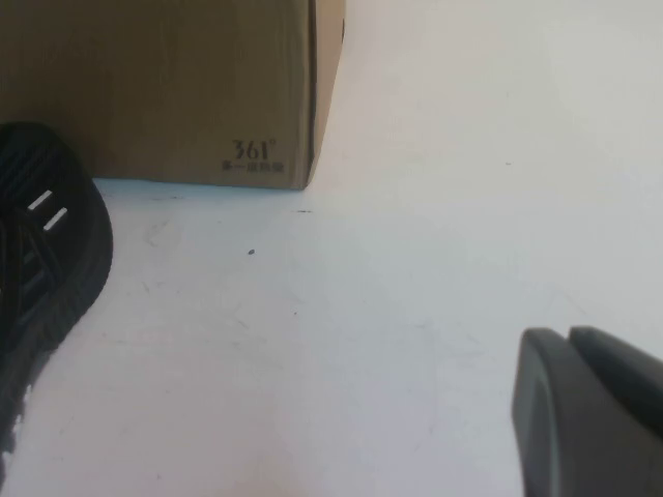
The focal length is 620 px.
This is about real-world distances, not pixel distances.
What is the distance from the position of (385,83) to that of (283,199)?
177 mm

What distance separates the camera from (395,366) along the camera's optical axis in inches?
11.02

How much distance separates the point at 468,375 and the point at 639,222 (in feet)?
0.55

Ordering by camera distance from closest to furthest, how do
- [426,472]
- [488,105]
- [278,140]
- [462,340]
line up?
[426,472] → [462,340] → [278,140] → [488,105]

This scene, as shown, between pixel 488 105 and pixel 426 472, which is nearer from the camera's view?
pixel 426 472

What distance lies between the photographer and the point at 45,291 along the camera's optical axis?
0.28 metres

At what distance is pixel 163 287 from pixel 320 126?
0.15 metres

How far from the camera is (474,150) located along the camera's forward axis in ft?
1.39

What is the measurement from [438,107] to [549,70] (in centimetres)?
12.3

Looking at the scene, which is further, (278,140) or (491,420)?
(278,140)

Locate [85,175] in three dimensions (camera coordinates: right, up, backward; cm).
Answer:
(-12.9, 4.4, -34.2)

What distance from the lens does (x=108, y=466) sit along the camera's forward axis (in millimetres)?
239

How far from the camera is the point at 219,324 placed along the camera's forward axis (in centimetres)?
29.5

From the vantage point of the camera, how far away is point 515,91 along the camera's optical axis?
19.35 inches

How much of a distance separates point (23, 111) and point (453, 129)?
0.910 ft

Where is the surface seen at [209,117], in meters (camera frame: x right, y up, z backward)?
(-0.064, 0.079, -0.355)

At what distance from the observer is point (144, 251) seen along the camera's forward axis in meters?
0.33

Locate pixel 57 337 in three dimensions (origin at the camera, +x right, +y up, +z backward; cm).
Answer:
(-11.9, -3.7, -28.1)

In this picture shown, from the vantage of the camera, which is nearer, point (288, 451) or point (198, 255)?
point (288, 451)

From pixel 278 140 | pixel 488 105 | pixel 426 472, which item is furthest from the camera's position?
pixel 488 105

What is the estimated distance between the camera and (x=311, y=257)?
13.15 inches

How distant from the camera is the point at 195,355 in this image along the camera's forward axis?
11.04 inches

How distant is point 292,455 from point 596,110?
36.6cm
